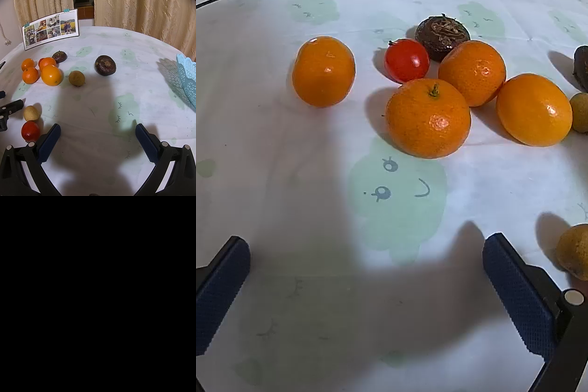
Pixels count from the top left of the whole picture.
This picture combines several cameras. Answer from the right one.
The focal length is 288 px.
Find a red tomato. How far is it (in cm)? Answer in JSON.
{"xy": [407, 60], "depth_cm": 15.9}
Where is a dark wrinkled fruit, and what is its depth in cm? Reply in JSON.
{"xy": [442, 37], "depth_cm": 17.5}
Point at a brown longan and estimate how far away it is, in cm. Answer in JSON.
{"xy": [587, 112], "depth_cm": 13.7}
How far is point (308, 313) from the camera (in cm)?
9.9
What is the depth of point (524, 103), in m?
0.13
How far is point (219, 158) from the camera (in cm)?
14.0
